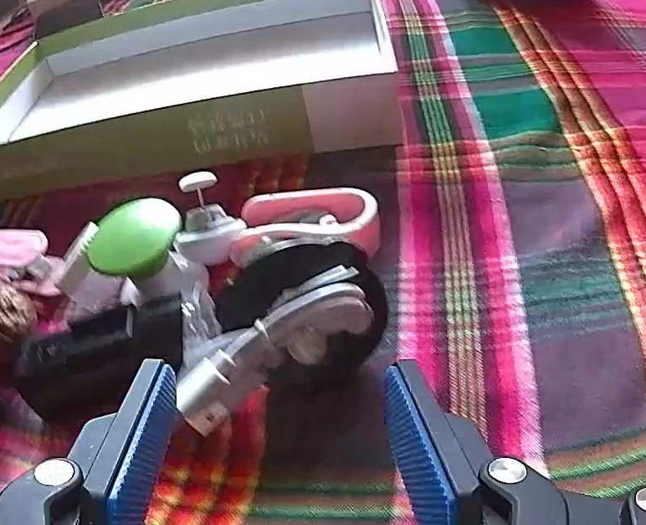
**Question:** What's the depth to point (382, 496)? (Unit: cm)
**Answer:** 12.1cm

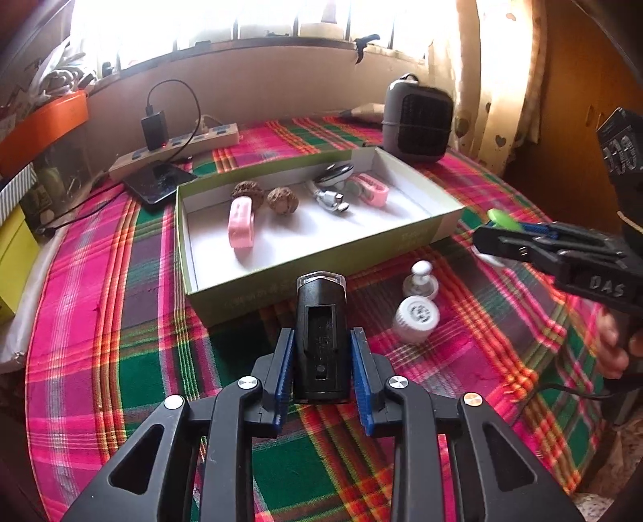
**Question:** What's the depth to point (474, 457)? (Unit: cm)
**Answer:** 4.2cm

